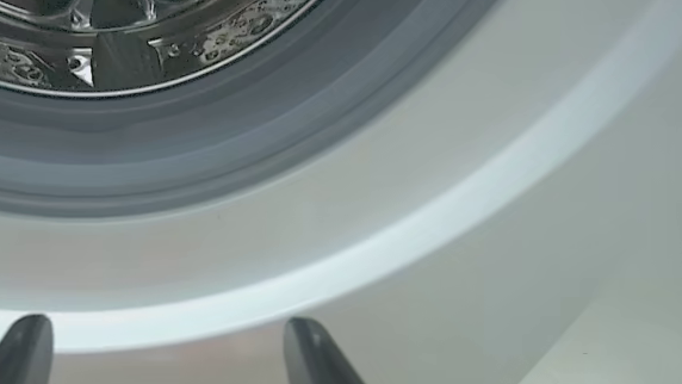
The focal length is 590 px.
Of the surface at [605, 127] and the surface at [74, 189], the more remote from the camera is the surface at [605, 127].
The surface at [407, 63] appears at a camera distance of 23 cm.
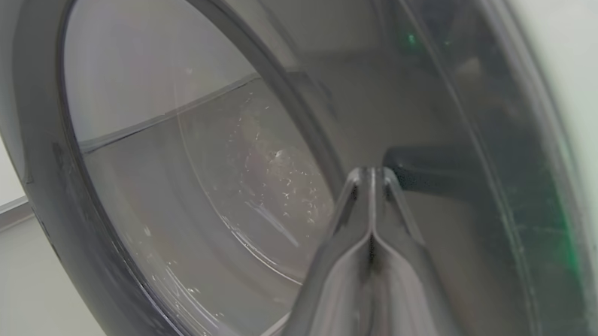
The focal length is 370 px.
Of the surface at [46, 267] and the surface at [59, 330], the more remote from the camera is the surface at [46, 267].
The surface at [61, 306] appears at a camera distance of 79 cm.
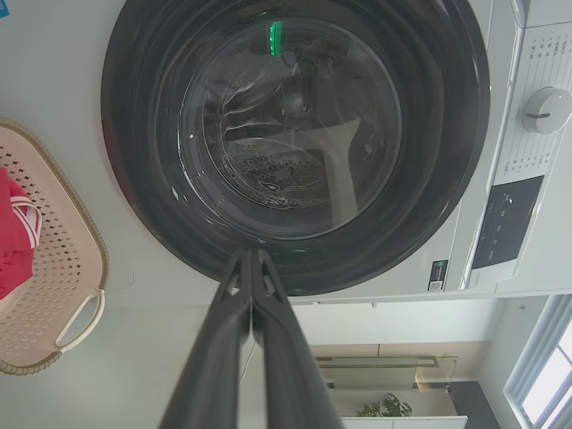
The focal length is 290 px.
Of the surface at [571, 227] and the surface at [146, 159], the more remote from the camera is the surface at [571, 227].
The surface at [274, 132] appears at a camera distance of 41 cm.
